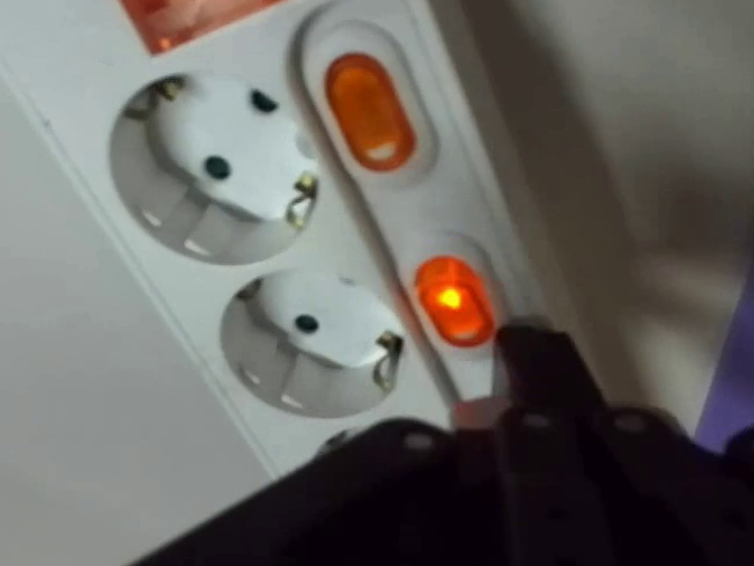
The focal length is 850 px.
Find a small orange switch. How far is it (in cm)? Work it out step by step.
Pixel: (456, 301)
Endpoints: (425, 314), (486, 289)
Size in pixels = √((486 - 425)² + (314 - 289)²) = 66 px
Real size ≈ 1.3 cm
Depth = focal length × real size / size in pixels = 850 × 1.3 / 66 = 16.7 cm
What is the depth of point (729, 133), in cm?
17.8
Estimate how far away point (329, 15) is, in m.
0.141
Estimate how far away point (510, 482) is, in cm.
10.5
